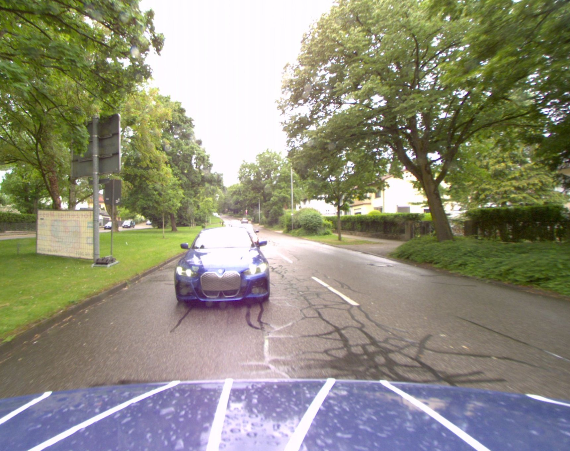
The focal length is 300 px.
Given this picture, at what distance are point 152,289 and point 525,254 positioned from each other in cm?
1041

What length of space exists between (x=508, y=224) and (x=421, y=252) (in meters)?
5.66

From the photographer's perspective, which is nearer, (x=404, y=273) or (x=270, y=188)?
(x=404, y=273)

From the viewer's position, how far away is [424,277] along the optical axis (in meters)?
9.73

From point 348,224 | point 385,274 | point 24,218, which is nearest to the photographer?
point 385,274

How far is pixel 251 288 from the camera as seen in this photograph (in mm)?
5452

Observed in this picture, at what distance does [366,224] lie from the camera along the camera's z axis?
27.7 metres

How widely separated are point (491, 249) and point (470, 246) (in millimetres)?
791

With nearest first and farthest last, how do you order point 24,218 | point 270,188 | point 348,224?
1. point 348,224
2. point 24,218
3. point 270,188

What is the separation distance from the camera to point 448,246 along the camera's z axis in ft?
40.3

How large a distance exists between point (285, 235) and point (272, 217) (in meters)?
20.8

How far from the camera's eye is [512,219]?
14.8 meters

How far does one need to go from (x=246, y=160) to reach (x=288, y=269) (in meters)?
46.9

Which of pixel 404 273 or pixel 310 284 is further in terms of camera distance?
pixel 404 273

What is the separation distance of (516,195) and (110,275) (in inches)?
870

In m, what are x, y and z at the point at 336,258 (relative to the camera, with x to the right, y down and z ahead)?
(2.12, 1.46, 14.21)

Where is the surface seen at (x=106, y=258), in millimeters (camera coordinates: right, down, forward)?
(-7313, 1335, 11169)

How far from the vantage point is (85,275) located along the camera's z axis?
25.9ft

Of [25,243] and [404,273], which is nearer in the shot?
[404,273]

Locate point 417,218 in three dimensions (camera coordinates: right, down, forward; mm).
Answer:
(8252, -459, 21604)

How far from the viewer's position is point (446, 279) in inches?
424

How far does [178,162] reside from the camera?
33.9 meters

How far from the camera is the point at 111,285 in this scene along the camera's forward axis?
7.03 m
